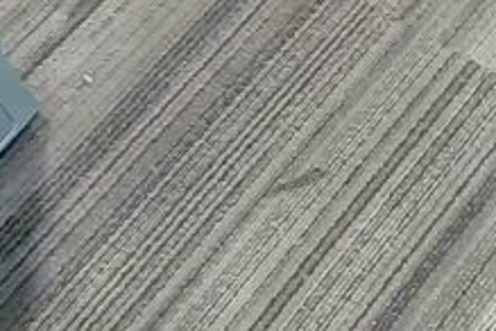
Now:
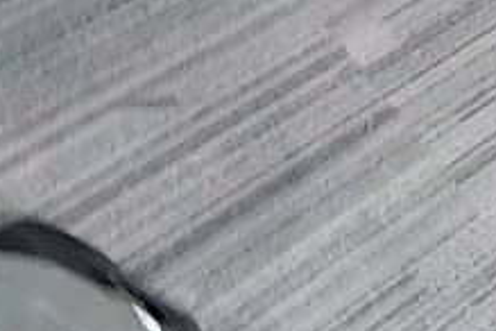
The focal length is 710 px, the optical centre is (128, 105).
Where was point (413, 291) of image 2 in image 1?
out of view
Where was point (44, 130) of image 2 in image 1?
[206, 245]
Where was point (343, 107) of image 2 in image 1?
out of view
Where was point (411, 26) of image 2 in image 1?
out of view
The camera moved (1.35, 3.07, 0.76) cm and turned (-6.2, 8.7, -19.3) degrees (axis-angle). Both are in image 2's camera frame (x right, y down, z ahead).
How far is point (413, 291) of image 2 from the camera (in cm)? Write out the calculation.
Match in image 1: out of view, so can't triangulate
Estimated depth ≈ 55.8 cm
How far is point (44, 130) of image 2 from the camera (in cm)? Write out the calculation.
Match in image 1: (206, 245)
Lens distortion: small
Corrected for the turn = (206, 245) rotated by (6.2, -8.7, 19.3) degrees = (62, 167)
Disparity in y = 167 - 130 = 37 px
Pixels from centre = 167 - 105 = 62 px
Depth = (focal length · move down - pixels from centre · move ahead) / disparity = (710 · 3.07 - 62 · 0.76) / 37 = (2179.7 - 47.12) / 37 = 2132.58 / 37 = 57.6 cm
